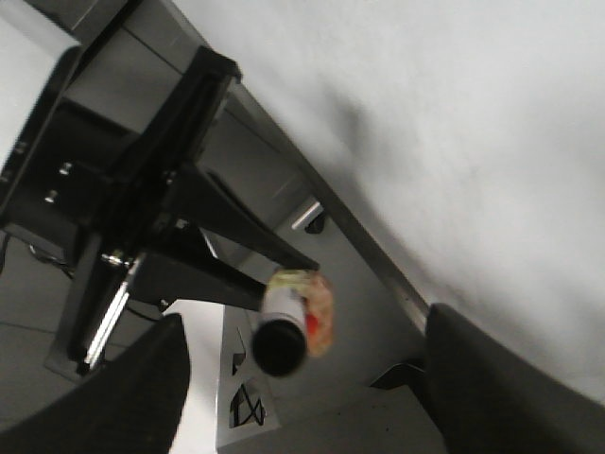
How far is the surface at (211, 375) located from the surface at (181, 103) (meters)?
It comes to 0.447 meters.
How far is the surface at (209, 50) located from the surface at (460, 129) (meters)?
It comes to 0.119 meters.
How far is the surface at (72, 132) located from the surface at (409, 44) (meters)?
It comes to 0.157 meters.
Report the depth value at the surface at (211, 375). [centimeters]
Maybe 56.9 centimeters.
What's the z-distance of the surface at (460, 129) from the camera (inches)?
8.3 inches, roughly.
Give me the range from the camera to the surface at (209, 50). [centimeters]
Its depth is about 20.9 centimeters.
